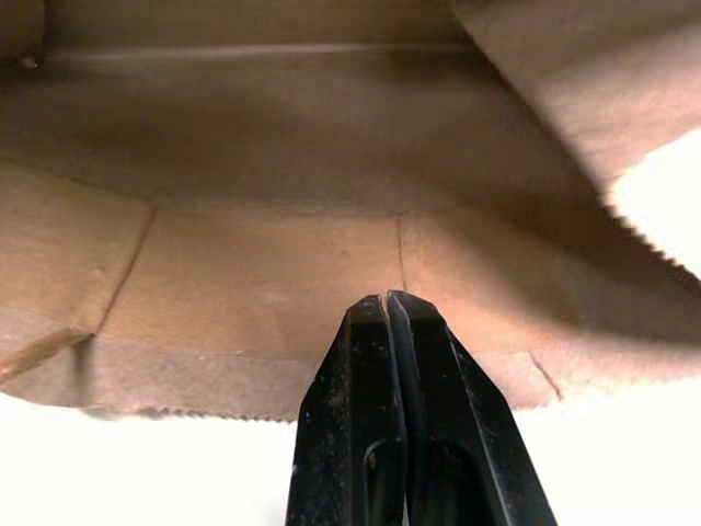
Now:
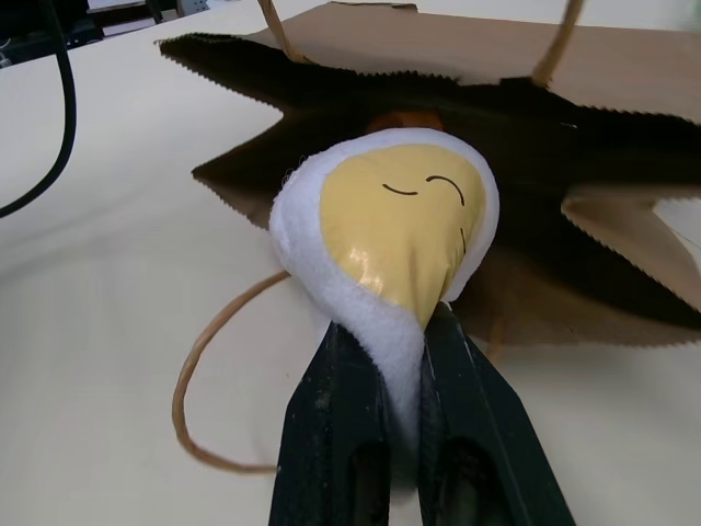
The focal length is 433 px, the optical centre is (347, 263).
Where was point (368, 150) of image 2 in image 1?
out of view
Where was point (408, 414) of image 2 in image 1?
moved
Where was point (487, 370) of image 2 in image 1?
on the gripper
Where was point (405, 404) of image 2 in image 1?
moved
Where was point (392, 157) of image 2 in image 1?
out of view
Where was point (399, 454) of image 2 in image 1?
on the gripper
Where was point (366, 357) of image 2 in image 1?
on the gripper
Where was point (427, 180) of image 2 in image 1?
out of view
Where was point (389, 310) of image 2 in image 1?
moved
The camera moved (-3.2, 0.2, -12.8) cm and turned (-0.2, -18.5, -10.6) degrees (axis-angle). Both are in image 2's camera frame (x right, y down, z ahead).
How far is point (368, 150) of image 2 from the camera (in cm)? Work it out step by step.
Match in image 1: out of view, so can't triangulate
Estimated depth ≈ 10.2 cm
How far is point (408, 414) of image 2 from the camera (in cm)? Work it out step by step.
Match in image 1: it moved, so can't triangulate
Estimated depth ≈ 6.7 cm
